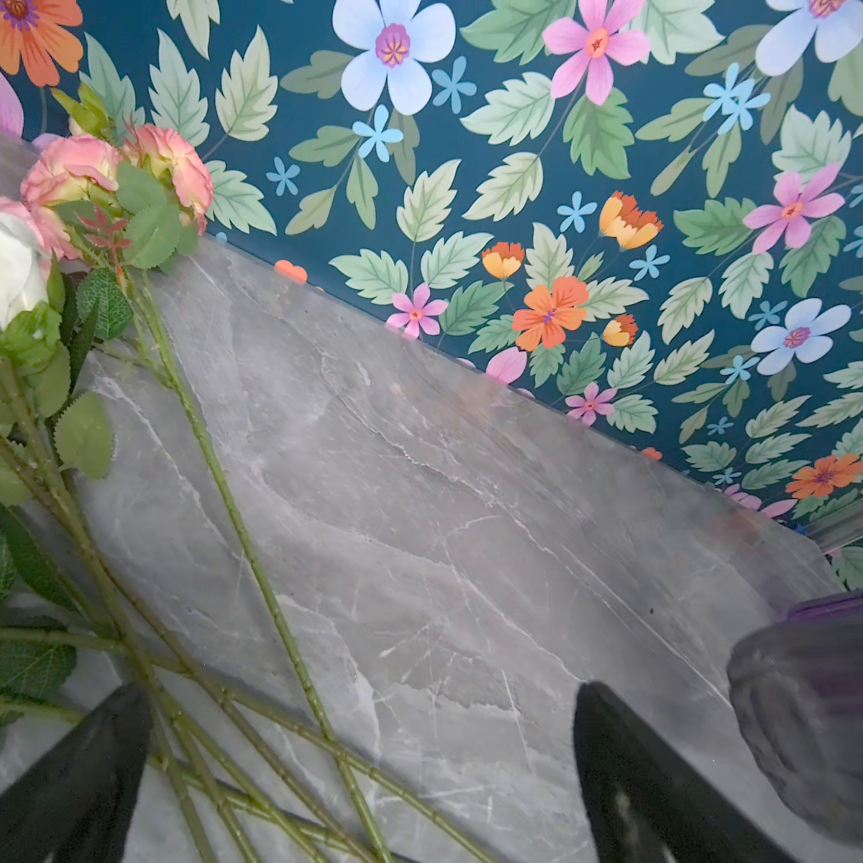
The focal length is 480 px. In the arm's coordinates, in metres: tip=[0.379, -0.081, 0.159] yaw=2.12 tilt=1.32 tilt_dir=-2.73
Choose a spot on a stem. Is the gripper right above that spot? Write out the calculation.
Stem: at (152, 313)
Spot straight below the gripper: (195, 833)
Offset right in the picture ≈ -0.095 m
Offset up in the picture ≈ 0.232 m
Picture right, in the arm's axes = (cos(yaw), sin(yaw)) = (cos(2.12), sin(2.12)) = (-0.522, 0.853)
Picture up, in the arm's axes = (-sin(yaw), cos(yaw)) = (-0.853, -0.522)
Move = offset right * picture right + offset up * picture up = -0.095 * (-0.522, 0.853) + 0.232 * (-0.853, -0.522) = (-0.148, -0.202) m
New position = tip + move = (0.379, -0.081) + (-0.148, -0.202) = (0.231, -0.283) m
Length of the move = sqrt((-0.148)^2 + (-0.202)^2) = 0.250 m
Lined up (within 0.02 m)? 0.250 >= 0.02, so no
